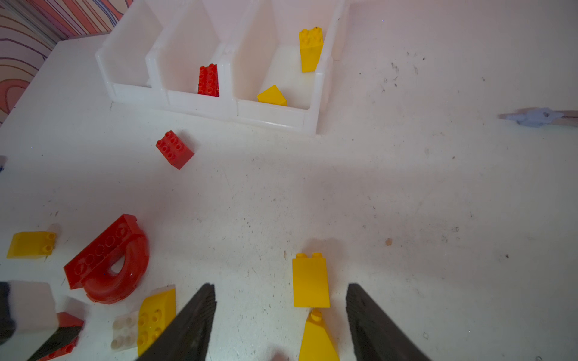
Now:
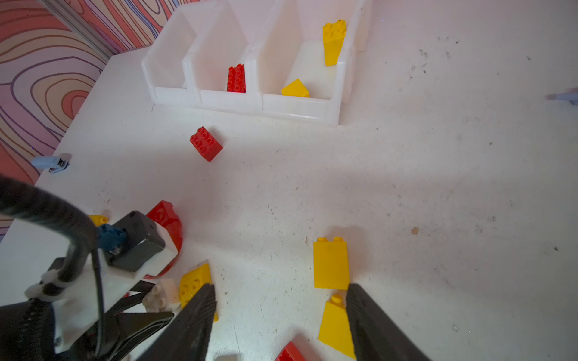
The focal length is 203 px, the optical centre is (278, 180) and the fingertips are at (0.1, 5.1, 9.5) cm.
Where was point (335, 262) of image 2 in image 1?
[314, 279]
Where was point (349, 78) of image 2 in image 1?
[326, 88]
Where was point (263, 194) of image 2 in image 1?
[239, 205]
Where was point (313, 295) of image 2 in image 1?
[292, 312]
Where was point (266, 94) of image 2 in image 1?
[241, 100]
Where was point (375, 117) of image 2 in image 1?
[351, 127]
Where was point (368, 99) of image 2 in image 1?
[344, 109]
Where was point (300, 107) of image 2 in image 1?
[277, 115]
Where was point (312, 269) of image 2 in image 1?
[291, 285]
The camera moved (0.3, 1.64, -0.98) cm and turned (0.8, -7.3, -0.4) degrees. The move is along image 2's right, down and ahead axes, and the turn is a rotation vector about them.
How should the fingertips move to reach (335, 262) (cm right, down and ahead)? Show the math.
Match in image 1: (314, 279)
Lens distortion: small
Corrected for the turn = (314, 279) rotated by (-0.8, 7.3, 0.4) degrees = (341, 286)
Disparity in y = 286 − 262 = 24 px
Pixels from centre = 286 − 180 = 106 px
Depth = (focal length × move down − pixels from centre × move ahead) / disparity = (203 × 1.64 − 106 × (-0.98)) / 24 = (332.92 − (-103.88)) / 24 = 436.8 / 24 = 18.2 cm
Right of the camera ≈ 5.1 cm
Down from the camera ≈ 6.9 cm
Offset = (right, down, depth) − fingertips = (5.1, 6.9, 18.2) − (0.1, 5.1, 9.5) = (5.0, 1.8, 8.7) cm
Between the fingers? no
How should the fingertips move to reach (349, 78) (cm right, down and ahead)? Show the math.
Match in image 1: (326, 88)
Lens distortion: small
Corrected for the turn = (326, 88) rotated by (-0.8, 7.3, 0.4) degrees = (355, 88)
Disparity in y = 88 − 78 = 10 px
Pixels from centre = 88 − 180 = -92 px
Depth = (focal length × move down − pixels from centre × move ahead) / disparity = (203 × 1.64 − (-92) × (-0.98)) / 10 = (332.92 − 90.16) / 10 = 242.76 / 10 = 24.3 cm
Right of the camera ≈ 8.5 cm
Down from the camera ≈ -11.5 cm
Offset = (right, down, depth) − fingertips = (8.5, -11.5, 24.3) − (0.1, 5.1, 9.5) = (8.4, -16.6, 14.8) cm
Between the fingers? no
